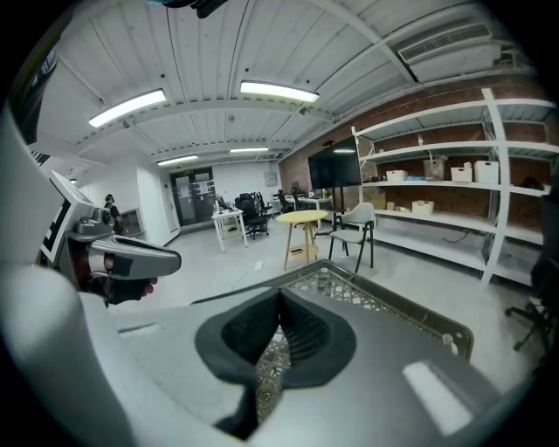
- pixel [267, 267] depth (meters): 1.85
- pixel [316, 123] depth estimate (meters): 3.10
- farther item, pixel [212, 260] vs pixel [224, 156]: pixel [224, 156]
- pixel [335, 217] range from camera (meters): 1.66
- pixel [354, 203]-to-pixel [259, 138] depth gap (meters): 0.96
- pixel [354, 203] → pixel [259, 138] length (meters): 3.46
